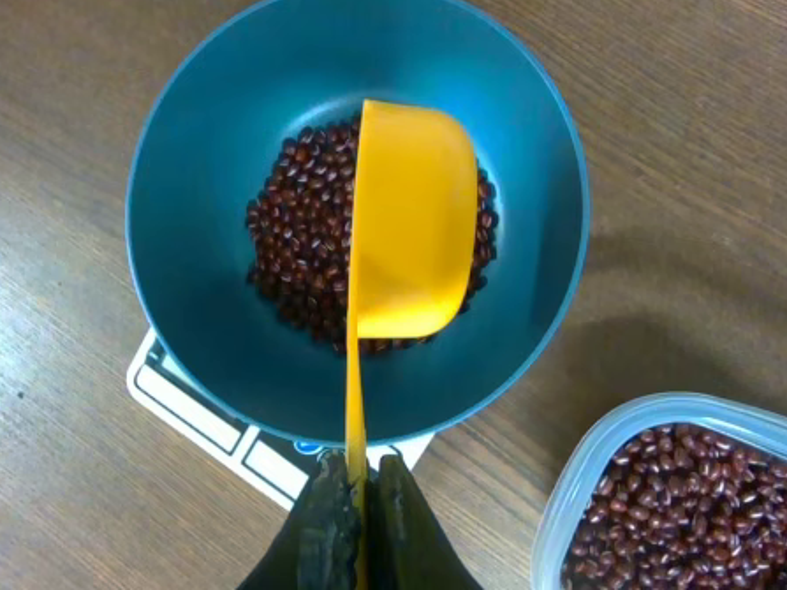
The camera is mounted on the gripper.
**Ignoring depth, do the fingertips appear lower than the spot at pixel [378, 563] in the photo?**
no

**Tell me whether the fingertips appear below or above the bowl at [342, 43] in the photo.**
below

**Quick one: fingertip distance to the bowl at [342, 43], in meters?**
0.193 m

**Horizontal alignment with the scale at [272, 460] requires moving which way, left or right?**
left

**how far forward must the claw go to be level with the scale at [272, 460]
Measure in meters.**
0.153 m

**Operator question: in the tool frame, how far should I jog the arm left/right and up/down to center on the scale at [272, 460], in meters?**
0.051 m left, 0.138 m down

